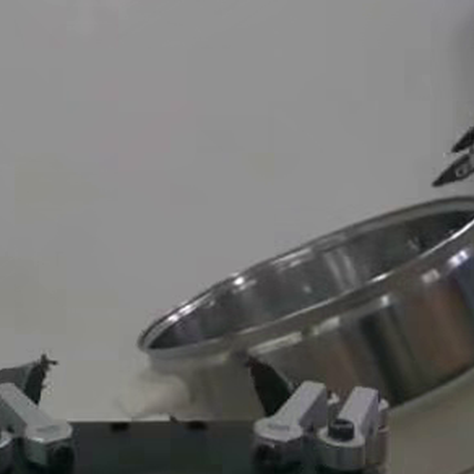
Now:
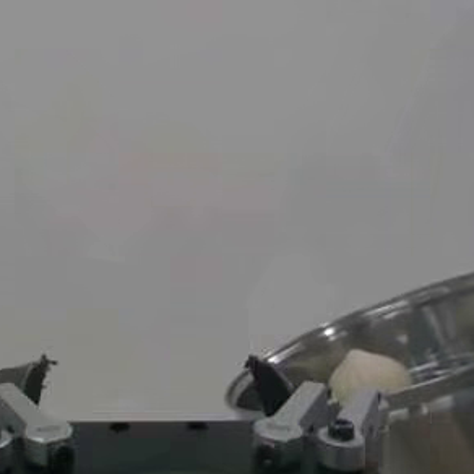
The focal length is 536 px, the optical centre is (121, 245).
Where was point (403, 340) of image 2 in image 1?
[307, 289]
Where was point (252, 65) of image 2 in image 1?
[168, 25]
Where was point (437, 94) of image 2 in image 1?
[342, 59]
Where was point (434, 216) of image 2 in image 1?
[338, 175]
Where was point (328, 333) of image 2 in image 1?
[239, 282]
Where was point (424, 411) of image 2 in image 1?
[315, 333]
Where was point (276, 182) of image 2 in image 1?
[192, 141]
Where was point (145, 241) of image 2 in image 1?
[63, 199]
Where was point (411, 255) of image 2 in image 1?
[318, 212]
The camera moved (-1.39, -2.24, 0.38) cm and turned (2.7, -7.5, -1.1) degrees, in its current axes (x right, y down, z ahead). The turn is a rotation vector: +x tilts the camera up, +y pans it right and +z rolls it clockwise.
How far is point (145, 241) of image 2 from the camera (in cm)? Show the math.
Same point in image 1: (63, 199)
Lens distortion: small
With the camera's turn undone = (63, 199) rotated by (-2.7, 7.5, 1.1) degrees = (134, 224)
Shift in y = 224 - 241 = -17 px
Pixels from centre = 224 - 245 = -21 px
Depth = (focal length * move down - pixels from centre * move ahead) / shift = (536 * (-2.24) - (-21) * 0.38) / (-17) = (-1200.64 - (-7.98)) / (-17) = -1192.66 / (-17) = 70.2 cm
